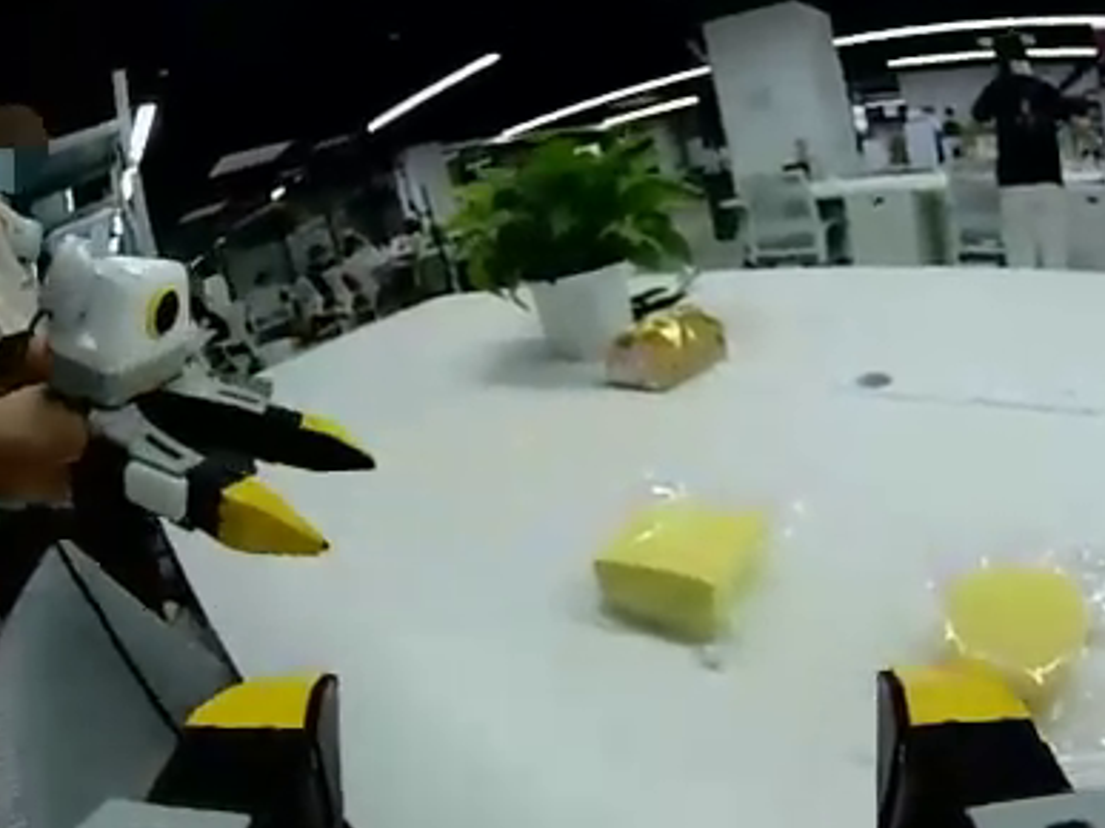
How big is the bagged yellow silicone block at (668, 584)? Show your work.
Real size: about 8.2 cm
Edge pixels: (652, 628), (698, 505)
Size in the image = sqrt((698 - 652)^2 + (628 - 505)^2) = 131 px
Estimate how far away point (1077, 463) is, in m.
0.363
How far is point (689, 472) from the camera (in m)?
0.515
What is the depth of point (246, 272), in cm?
487.6
